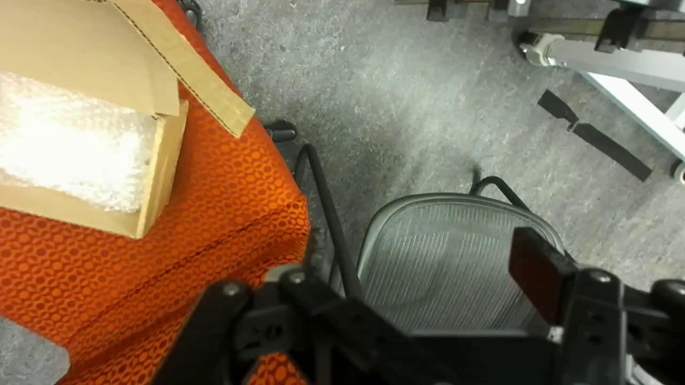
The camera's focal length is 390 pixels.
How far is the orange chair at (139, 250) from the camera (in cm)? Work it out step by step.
Real size ≈ 47.1 cm
Edge pixels: (27, 327), (280, 156)
Size in pixels = √((280 - 27)² + (327 - 156)²) = 305 px
Depth = focal length · real size / size in pixels = 390 · 47.1 / 305 = 60.2 cm
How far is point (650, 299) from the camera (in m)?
0.114
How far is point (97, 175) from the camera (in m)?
0.457
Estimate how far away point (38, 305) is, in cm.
59.7
